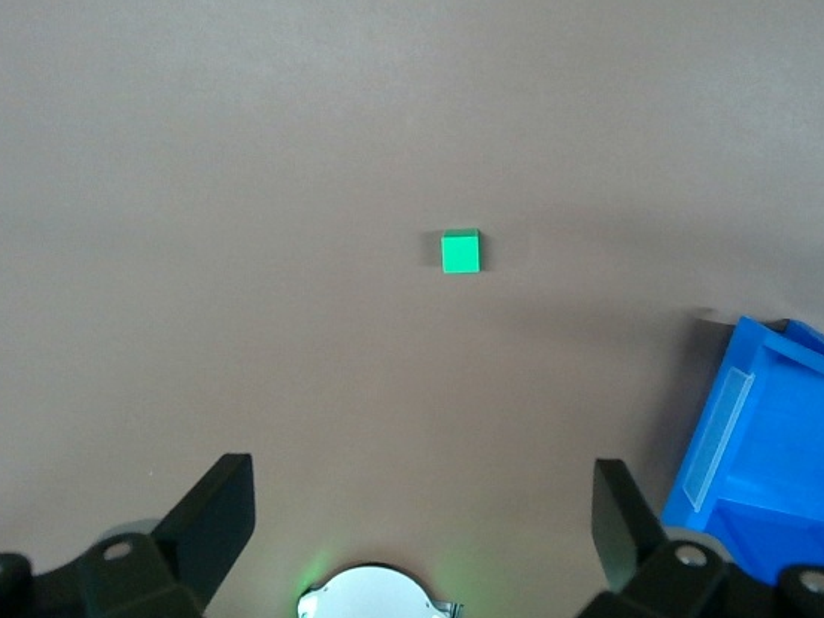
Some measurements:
**Question:** I need to center on the green cube at (461,241). Shift left or right?
**Answer:** right

**Question:** Up or down in the image to point at the green cube at (461,241)?
**Answer:** up

